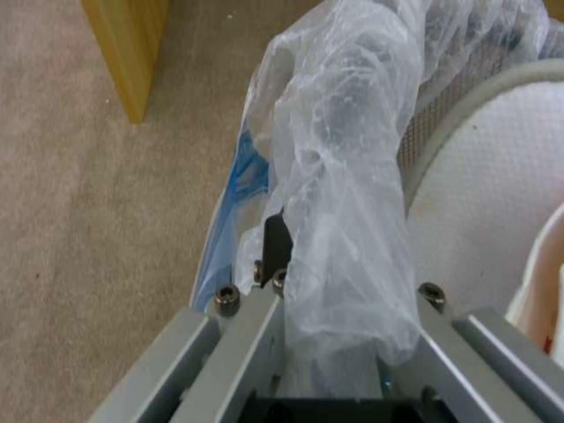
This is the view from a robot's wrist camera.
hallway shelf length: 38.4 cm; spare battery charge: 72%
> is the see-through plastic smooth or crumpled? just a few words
crumpled and wrinkly
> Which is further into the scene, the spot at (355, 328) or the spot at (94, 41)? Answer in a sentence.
Checking the spot at (355, 328) against the spot at (94, 41), the farther from the camera turns out to be the spot at (94, 41).
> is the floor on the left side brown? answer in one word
yes
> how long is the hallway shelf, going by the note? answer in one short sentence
the hallway shelf is 38.4 cm long.
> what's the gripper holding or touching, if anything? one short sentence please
it's holding a clear, crinkly plastic bag.
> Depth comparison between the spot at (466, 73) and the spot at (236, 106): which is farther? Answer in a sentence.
Looking at the spot at (466, 73) and the spot at (236, 106), the one further back is the spot at (236, 106).
